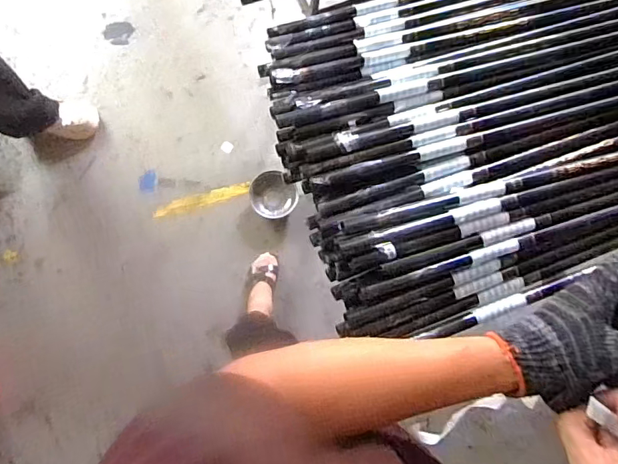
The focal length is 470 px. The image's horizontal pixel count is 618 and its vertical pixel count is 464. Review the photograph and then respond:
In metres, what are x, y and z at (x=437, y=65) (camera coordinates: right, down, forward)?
(0.239, -0.312, 0.868)

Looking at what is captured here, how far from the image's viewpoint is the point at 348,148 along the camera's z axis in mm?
773

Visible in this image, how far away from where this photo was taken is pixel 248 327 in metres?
1.039

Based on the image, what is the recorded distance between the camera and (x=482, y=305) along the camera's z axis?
801 mm

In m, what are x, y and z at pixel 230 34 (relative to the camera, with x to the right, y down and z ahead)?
(-0.267, -0.675, 1.530)

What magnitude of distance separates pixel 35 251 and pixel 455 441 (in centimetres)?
128.2

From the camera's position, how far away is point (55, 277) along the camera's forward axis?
4.274 feet

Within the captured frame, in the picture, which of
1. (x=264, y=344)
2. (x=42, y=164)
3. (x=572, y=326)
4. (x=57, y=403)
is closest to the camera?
(x=572, y=326)

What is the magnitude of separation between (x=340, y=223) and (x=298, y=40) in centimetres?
38.5

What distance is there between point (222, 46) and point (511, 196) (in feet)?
3.670

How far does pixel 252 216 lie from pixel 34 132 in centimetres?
69.4

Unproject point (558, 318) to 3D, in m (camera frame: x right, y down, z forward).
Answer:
(0.193, 0.066, 0.385)

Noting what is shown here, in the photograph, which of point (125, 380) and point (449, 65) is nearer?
point (449, 65)

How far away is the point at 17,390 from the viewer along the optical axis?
3.977 feet

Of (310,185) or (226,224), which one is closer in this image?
(310,185)

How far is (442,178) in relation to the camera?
0.805 metres

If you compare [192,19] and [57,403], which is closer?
[57,403]

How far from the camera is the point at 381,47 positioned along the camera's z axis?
0.882m

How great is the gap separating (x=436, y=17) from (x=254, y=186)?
689 mm

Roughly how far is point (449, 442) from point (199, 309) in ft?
2.508

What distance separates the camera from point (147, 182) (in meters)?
1.394

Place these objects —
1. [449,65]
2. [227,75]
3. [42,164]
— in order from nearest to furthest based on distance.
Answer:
[449,65] → [42,164] → [227,75]

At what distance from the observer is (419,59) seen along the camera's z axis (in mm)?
914
